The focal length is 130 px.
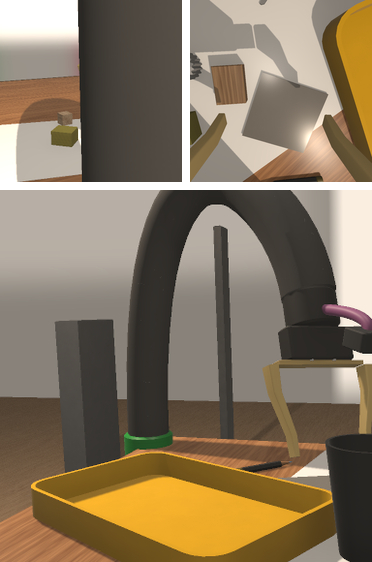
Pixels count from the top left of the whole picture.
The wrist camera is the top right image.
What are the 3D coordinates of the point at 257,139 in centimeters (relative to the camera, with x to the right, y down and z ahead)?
(-3.4, 7.0, 19.2)

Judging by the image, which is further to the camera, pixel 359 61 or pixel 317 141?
pixel 317 141

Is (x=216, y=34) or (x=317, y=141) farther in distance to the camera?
(x=317, y=141)

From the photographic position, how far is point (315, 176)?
0.219 meters

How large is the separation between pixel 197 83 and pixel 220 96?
43 millimetres

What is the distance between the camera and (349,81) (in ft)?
0.508

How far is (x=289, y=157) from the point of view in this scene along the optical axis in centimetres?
20.7

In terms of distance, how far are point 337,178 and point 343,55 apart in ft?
0.648

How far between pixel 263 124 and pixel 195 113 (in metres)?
0.095

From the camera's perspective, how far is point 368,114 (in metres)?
0.203

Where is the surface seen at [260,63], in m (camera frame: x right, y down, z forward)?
(-0.027, -0.036, 0.175)

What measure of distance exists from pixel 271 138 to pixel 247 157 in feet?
0.163

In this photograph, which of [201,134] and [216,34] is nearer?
[216,34]

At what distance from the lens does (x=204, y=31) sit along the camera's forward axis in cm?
15.9

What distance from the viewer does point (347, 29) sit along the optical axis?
0.575 feet

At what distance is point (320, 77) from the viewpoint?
18.7cm

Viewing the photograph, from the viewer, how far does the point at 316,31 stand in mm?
174
